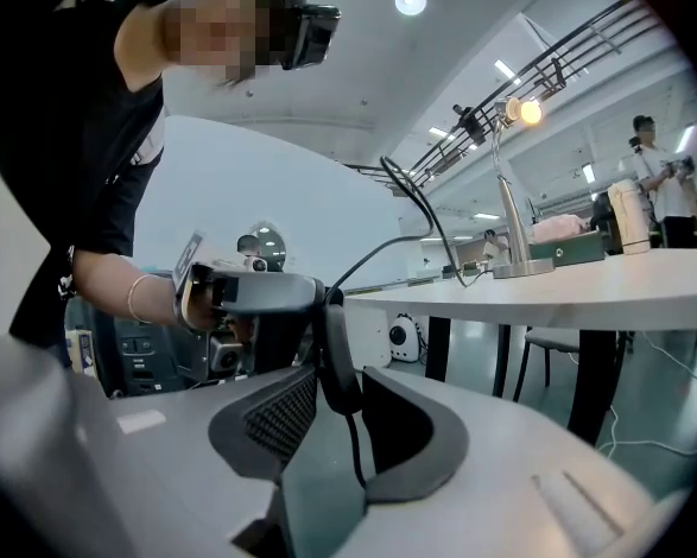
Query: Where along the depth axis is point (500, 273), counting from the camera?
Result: approximately 32.7 cm
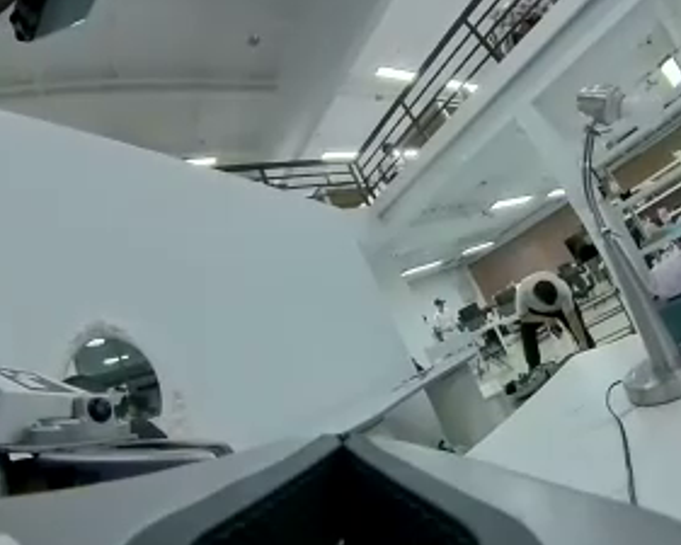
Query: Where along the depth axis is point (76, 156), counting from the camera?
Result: approximately 187.2 cm
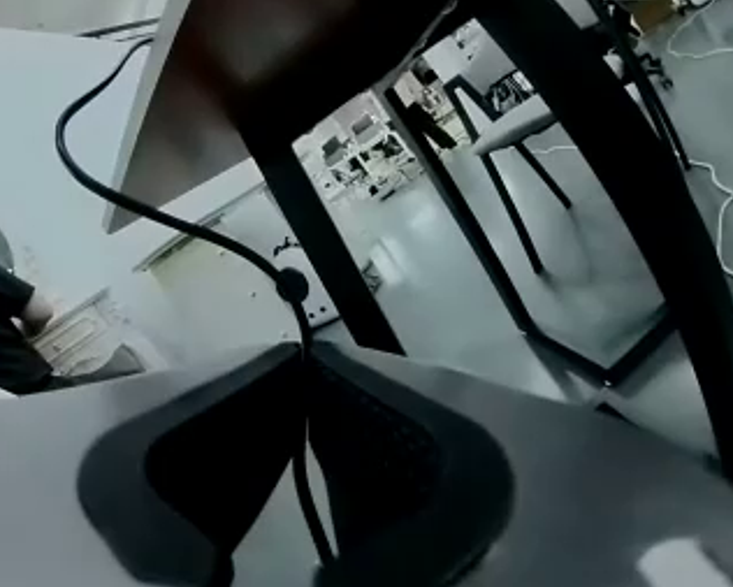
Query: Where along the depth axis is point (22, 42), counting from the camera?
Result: approximately 111.9 cm
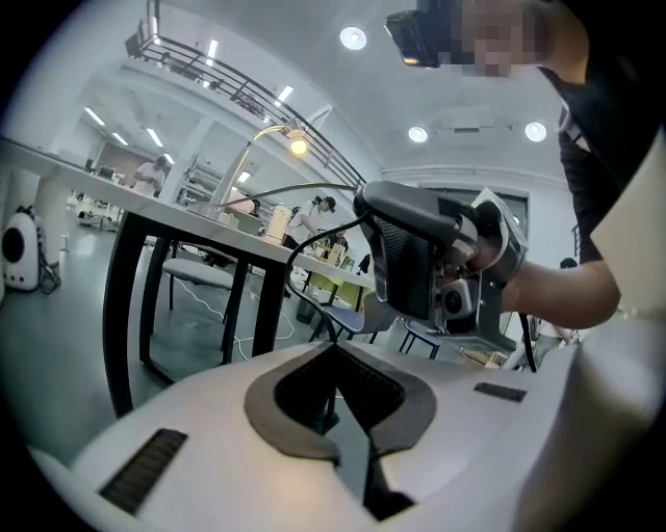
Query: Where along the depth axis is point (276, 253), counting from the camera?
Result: approximately 16.6 cm
